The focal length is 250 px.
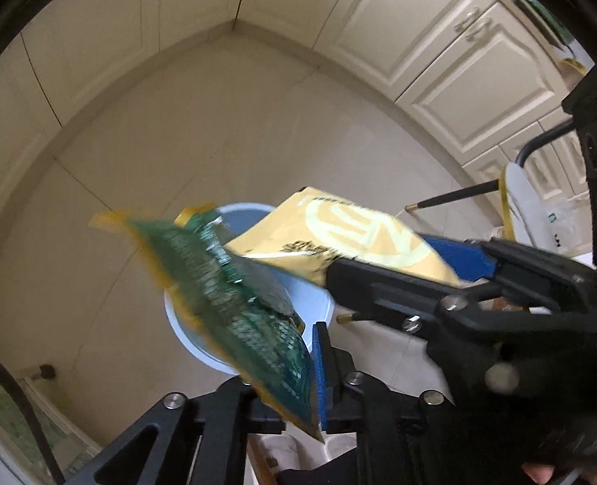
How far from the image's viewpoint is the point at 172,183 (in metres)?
0.701

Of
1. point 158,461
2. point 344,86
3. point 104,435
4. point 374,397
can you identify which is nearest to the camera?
point 158,461

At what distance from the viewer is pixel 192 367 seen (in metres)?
0.592

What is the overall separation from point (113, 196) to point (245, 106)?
1.791ft

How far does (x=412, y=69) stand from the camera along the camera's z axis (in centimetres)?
92.2

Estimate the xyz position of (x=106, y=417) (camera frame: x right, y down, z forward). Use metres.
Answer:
(-0.550, 0.478, 0.466)

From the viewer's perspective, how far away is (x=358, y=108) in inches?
40.71

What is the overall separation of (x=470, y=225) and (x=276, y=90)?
3.516ft

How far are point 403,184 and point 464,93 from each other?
565 millimetres

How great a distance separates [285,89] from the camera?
0.945 metres

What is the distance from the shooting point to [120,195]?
638 millimetres

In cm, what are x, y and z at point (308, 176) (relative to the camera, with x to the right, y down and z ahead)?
(3.1, -21.8, 84.8)

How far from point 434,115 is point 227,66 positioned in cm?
98.1

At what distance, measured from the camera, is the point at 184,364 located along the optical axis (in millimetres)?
588

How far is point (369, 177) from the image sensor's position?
0.932 meters

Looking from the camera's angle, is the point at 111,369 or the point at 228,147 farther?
the point at 228,147

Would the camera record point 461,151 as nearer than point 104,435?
No
